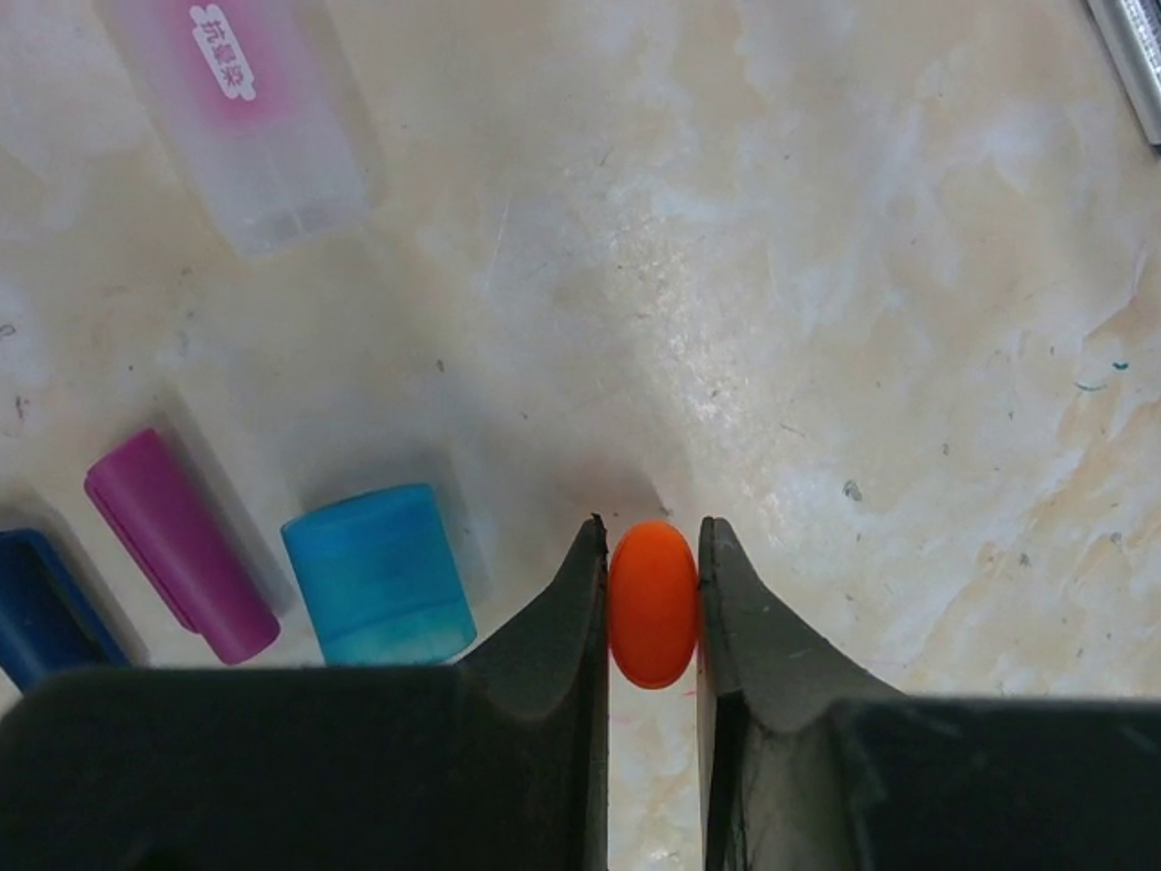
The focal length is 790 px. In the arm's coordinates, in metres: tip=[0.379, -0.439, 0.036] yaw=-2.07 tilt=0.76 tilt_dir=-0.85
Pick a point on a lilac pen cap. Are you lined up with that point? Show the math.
Lilac pen cap: pixel (138, 489)
Where the gripper would land, going straight down: (640, 518)
Error right in the picture ≈ -0.086 m
Error up in the picture ≈ 0.015 m
Picture right, in the arm's axes = (cos(yaw), sin(yaw)) = (cos(-2.07), sin(-2.07)) = (-0.479, -0.878)
Picture up, in the arm's axes = (-sin(yaw), cos(yaw)) = (0.878, -0.479)
Move = error right * picture right + error up * picture up = -0.086 * (-0.479, -0.878) + 0.015 * (0.878, -0.479) = (0.054, 0.068) m
Goal = tip + move = (0.379, -0.439) + (0.054, 0.068) = (0.433, -0.371) m
Distance to move = sqrt(0.054^2 + 0.068^2) = 0.087 m
Lined up (within 0.02 m)? 0.087 >= 0.02, so no
